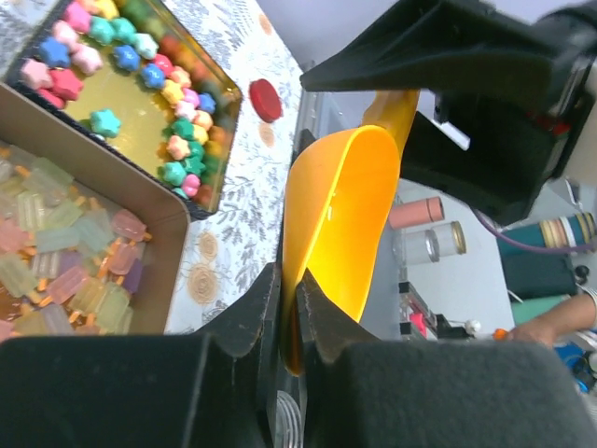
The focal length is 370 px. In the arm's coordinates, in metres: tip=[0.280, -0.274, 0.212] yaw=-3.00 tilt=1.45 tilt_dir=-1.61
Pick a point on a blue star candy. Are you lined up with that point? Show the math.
Blue star candy: pixel (52, 51)
Spot straight below the gripper: (61, 323)
Error right in the picture ≈ -0.067 m
Error up in the picture ≈ 0.180 m
Picture right, in the arm's axes = (cos(yaw), sin(yaw)) = (cos(-3.00), sin(-3.00)) = (-0.990, -0.141)
Picture up, in the arm's axes = (-sin(yaw), cos(yaw)) = (0.141, -0.990)
Move = error right · picture right + error up · picture up = -0.067 · (-0.990, -0.141) + 0.180 · (0.141, -0.990) = (0.092, -0.169) m
New position = tip + move = (0.280, -0.274) + (0.092, -0.169) = (0.372, -0.443) m
Length of the move = √(0.092² + (-0.169)²) = 0.192 m
Lined up (within 0.02 m)? 0.192 ≥ 0.02, so no
